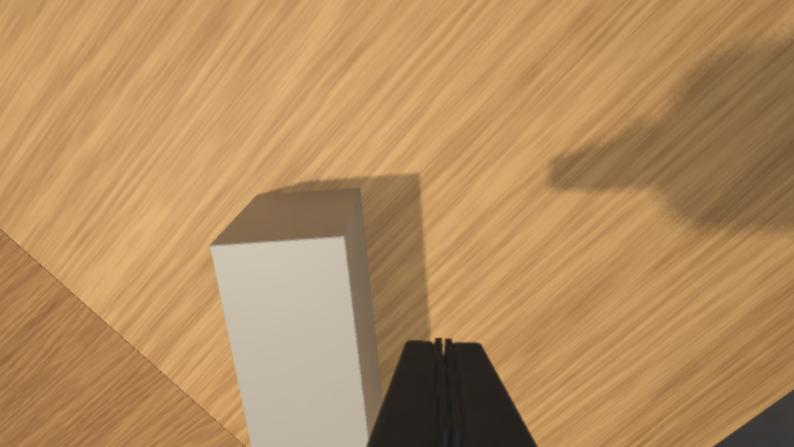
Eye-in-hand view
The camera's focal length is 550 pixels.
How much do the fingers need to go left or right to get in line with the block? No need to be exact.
Should be 5 centimeters left.
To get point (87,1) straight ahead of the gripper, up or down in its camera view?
Go up.
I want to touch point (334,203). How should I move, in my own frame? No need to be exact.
4 centimeters left, 0 centimeters up and 11 centimeters forward in the hand's frame.
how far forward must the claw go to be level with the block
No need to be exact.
Around 6 centimeters to go.
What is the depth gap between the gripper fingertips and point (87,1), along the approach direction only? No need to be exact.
It's 13 centimeters.
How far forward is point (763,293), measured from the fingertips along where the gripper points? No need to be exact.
13 centimeters forward.
